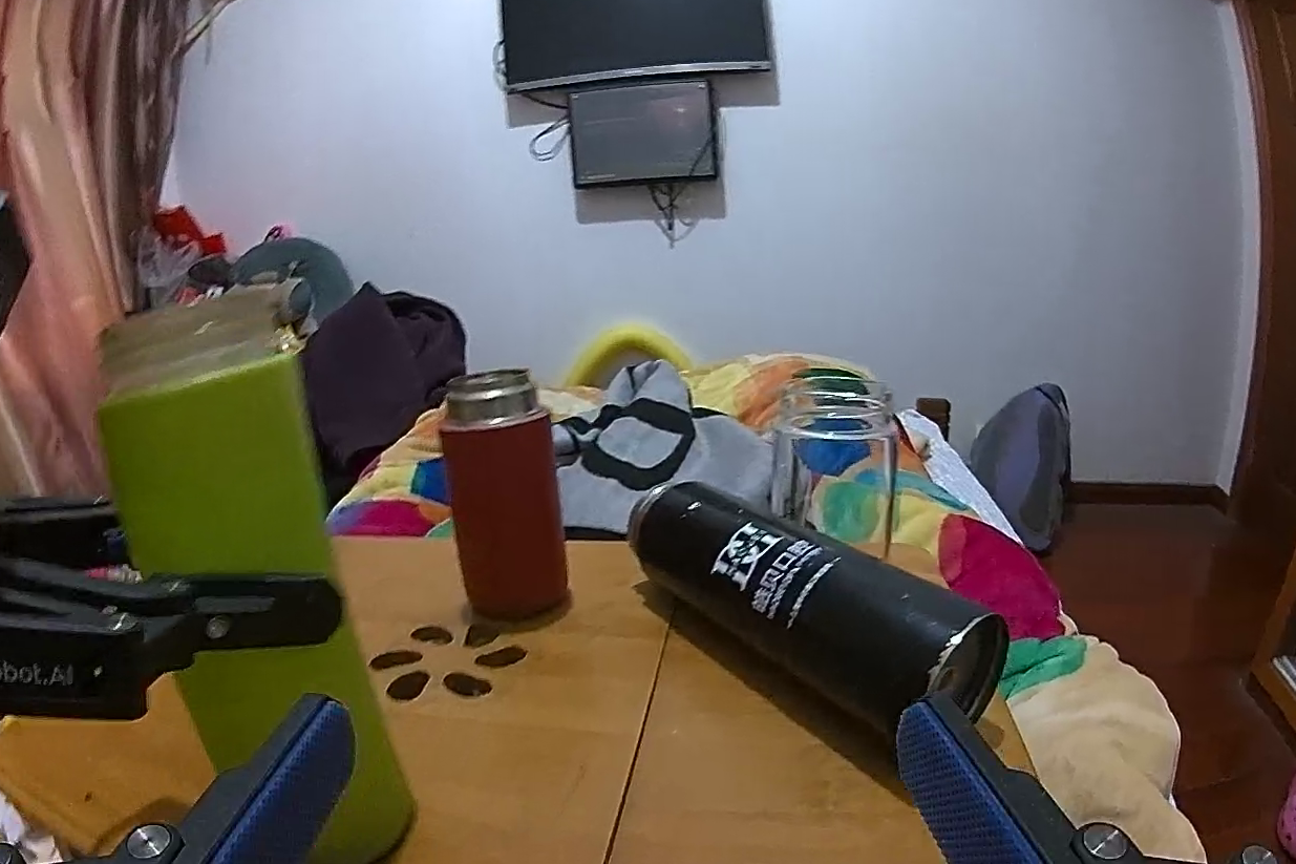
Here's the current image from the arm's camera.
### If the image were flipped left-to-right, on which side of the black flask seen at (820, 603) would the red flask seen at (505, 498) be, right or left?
right

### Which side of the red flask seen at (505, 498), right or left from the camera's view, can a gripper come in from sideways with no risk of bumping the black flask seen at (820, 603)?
left

